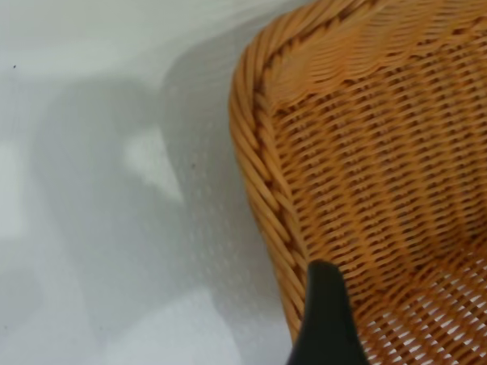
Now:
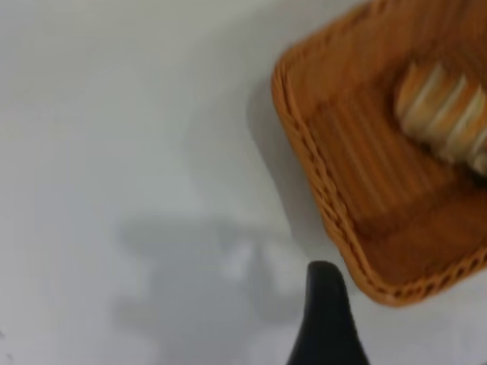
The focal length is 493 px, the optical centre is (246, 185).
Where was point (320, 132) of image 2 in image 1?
[277, 147]
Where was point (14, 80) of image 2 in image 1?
out of view
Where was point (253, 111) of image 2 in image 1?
[168, 95]
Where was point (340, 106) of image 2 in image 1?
[313, 108]
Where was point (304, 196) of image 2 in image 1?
[237, 244]
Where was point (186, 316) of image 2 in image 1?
out of view
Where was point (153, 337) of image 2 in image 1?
out of view
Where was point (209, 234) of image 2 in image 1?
[72, 307]
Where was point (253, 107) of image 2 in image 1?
[168, 89]
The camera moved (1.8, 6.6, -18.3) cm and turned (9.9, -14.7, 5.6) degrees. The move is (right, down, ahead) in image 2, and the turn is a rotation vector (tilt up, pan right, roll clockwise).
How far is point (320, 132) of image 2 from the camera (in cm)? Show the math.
In image 1: (277, 147)
Lens distortion: small
Corrected for the turn = (277, 147) rotated by (-9.9, 14.7, -5.6) degrees = (409, 224)
Disparity in y = 224 − 132 = 92 px
Pixels from centre = 224 − 185 = 39 px
Depth = (focal length × move down − pixels from centre × move ahead) / disparity = (493 × 6.6 − 39 × (-18.3)) / 92 = (3253.8 − (-713.7)) / 92 = 3967.5 / 92 = 43.1 cm
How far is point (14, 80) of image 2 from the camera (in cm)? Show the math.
In image 1: out of view, so can't triangulate
Depth ≈ 42.3 cm
